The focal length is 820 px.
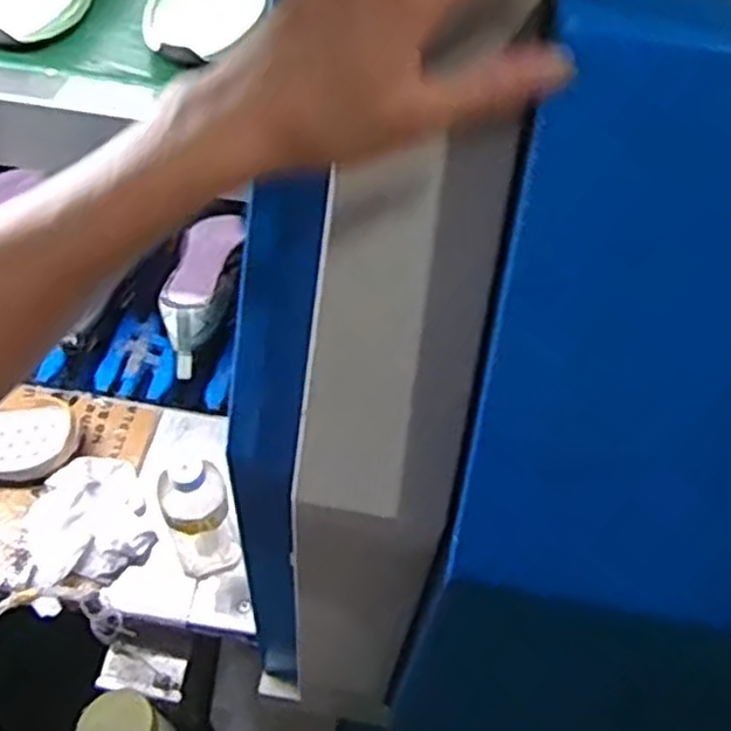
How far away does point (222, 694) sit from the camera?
123.7 centimetres

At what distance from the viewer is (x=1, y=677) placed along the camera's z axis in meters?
1.091

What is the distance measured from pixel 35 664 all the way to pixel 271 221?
3.130ft

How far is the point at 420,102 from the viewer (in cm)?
29.1

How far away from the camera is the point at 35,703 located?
3.639 ft

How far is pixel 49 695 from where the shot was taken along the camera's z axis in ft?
3.658

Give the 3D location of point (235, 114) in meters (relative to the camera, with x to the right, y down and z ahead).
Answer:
(-0.046, -0.089, 0.289)

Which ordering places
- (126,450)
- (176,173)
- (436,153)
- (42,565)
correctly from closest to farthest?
1. (176,173)
2. (436,153)
3. (42,565)
4. (126,450)

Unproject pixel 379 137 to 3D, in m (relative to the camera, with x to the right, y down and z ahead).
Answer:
(0.005, -0.084, 0.299)

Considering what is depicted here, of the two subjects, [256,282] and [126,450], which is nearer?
[256,282]

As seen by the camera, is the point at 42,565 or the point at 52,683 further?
the point at 52,683

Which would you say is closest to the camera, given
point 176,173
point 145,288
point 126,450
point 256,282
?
point 176,173

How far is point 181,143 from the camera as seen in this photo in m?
0.293

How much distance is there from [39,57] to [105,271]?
0.506 m

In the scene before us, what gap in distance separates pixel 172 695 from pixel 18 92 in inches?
23.56

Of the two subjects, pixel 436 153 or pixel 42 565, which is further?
pixel 42 565

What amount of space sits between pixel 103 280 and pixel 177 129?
0.220 ft

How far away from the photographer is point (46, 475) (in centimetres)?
86.9

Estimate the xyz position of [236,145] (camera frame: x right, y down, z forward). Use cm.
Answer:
(-4.6, -7.8, 28.9)

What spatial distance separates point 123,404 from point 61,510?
145 mm

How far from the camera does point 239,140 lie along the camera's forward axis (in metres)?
0.288

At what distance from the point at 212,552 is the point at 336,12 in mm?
645

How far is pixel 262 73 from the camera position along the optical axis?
288 millimetres
